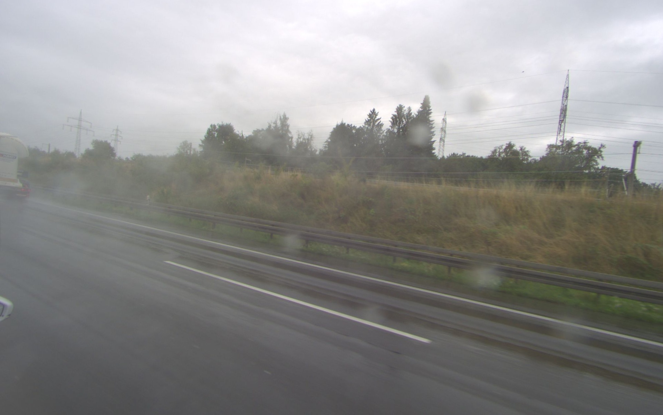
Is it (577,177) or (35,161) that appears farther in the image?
(577,177)

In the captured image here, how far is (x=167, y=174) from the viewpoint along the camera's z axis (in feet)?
102

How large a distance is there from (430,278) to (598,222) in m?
8.75

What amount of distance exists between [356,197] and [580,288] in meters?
12.8

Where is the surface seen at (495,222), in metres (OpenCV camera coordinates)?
(7.47, 0.27, 15.66)

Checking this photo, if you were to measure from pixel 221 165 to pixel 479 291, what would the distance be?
2483cm

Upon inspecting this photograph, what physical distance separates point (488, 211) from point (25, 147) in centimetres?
2728

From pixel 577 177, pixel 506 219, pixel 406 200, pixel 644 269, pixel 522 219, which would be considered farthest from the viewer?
pixel 577 177

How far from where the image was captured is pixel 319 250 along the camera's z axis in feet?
44.3

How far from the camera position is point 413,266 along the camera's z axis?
1158 cm

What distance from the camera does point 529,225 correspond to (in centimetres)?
1495

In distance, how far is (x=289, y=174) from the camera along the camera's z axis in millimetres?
26334

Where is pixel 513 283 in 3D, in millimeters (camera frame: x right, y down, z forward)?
(5422, 1907, 10221)

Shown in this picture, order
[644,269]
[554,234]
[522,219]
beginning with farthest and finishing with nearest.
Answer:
[522,219] → [554,234] → [644,269]

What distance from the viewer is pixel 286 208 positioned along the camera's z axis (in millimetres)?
21195

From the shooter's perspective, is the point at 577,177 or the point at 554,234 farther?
the point at 577,177

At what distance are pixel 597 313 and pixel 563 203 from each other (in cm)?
795

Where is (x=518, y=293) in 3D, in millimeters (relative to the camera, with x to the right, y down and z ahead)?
(5380, 2149, 9899)

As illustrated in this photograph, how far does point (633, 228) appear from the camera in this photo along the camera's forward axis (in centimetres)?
1341

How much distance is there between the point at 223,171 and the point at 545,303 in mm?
26172

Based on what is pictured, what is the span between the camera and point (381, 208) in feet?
62.4

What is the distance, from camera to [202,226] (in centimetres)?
1740

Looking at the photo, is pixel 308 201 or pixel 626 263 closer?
pixel 626 263
